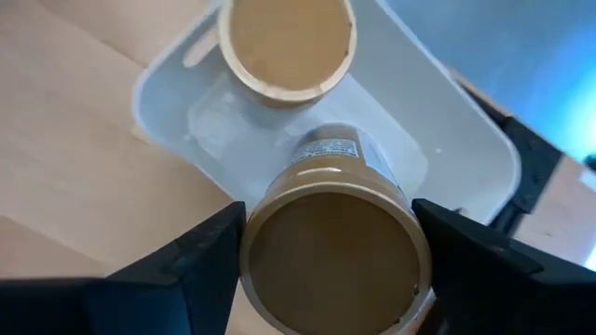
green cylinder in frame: No.
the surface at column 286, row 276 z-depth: 9 cm.
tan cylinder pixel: column 331, row 256
